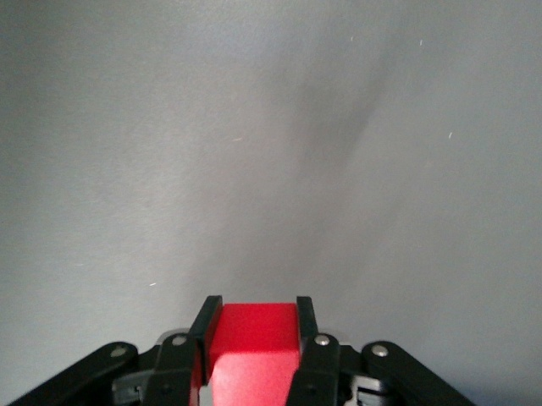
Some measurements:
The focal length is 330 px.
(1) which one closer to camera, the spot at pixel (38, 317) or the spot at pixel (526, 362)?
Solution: the spot at pixel (38, 317)
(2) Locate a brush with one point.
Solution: I don't see a brush.
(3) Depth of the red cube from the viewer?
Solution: 4.7 in
